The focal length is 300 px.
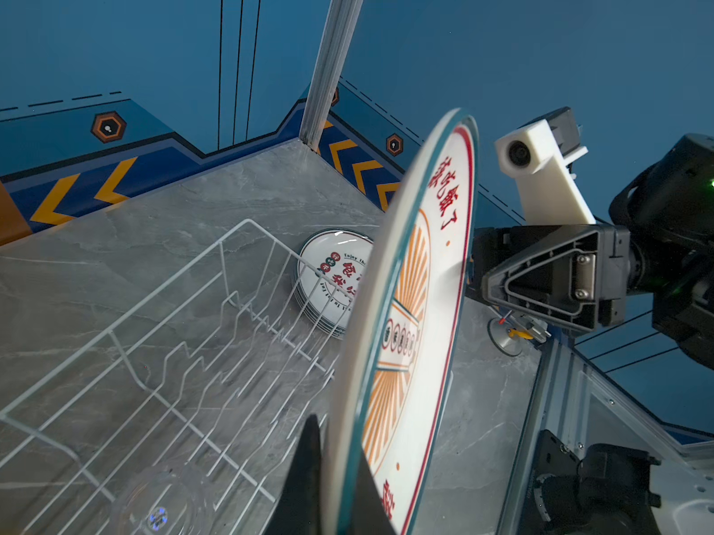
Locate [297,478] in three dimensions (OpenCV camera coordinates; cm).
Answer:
(-1.4, 4.5, 6.8)

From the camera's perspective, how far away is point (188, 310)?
41.0 centimetres

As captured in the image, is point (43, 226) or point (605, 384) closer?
point (43, 226)

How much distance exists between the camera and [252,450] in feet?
1.164

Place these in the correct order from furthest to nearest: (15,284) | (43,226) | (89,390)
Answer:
(43,226) → (15,284) → (89,390)

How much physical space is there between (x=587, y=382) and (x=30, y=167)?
0.988 m

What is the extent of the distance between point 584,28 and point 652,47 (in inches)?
3.38

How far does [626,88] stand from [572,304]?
444 millimetres

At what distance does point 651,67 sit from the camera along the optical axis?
0.452 m

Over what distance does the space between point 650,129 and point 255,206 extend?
2.088 feet

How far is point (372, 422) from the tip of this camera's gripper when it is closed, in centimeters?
5.1

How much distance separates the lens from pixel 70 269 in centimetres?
37.5

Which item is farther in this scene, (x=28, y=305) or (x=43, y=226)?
(x=43, y=226)

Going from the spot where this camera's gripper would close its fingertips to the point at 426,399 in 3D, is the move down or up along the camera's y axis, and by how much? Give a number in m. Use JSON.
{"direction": "down", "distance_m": 0.037}

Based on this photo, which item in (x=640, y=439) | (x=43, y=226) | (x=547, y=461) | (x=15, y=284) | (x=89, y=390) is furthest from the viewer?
(x=640, y=439)

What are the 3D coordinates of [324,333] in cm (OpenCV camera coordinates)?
(-5.5, 9.8, 47.9)

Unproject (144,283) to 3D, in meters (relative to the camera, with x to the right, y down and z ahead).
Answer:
(-0.307, 0.022, 0.406)

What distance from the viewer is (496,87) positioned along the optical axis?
21.49 inches

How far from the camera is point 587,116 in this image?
0.506m

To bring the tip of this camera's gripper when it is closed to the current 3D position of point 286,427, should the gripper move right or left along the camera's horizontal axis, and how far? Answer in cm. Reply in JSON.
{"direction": "left", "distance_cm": 8.3}

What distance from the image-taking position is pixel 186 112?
1.578ft

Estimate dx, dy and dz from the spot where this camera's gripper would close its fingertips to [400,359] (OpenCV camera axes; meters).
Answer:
(0.032, -0.003, 0.073)

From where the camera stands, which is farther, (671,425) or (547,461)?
(671,425)

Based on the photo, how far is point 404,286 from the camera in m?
0.148

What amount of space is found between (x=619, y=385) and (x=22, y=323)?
1.004m

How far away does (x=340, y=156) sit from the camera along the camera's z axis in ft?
2.569

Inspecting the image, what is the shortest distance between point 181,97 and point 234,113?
0.117 metres
